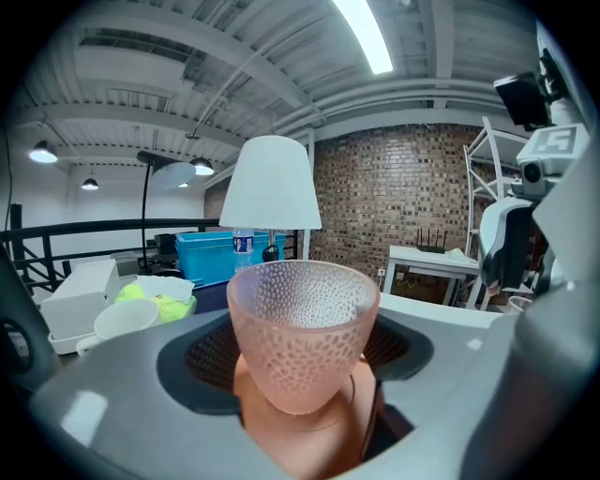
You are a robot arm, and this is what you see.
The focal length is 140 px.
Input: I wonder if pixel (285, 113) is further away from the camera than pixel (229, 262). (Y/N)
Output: Y
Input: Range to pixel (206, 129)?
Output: Depth: 223.1 centimeters.
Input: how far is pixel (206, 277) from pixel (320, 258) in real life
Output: Approximately 201.3 centimeters.
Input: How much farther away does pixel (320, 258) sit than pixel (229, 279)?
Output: Roughly 185.3 centimeters farther from the camera.
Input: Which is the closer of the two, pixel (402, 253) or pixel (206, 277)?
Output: Pixel (206, 277) is nearer.
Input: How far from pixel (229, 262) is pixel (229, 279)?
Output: Around 5.8 centimeters.
